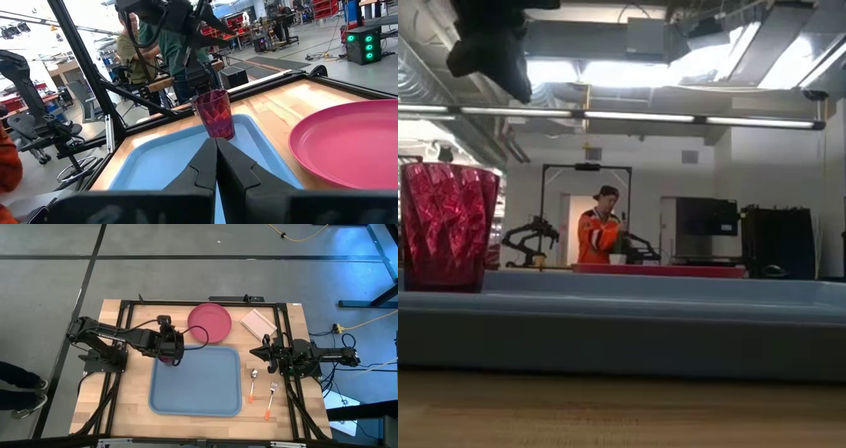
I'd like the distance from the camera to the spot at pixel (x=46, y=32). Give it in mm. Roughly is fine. About 4141 millimetres
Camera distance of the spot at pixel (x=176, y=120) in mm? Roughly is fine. About 771 millimetres
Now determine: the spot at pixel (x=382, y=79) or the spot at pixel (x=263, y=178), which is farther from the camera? The spot at pixel (x=382, y=79)
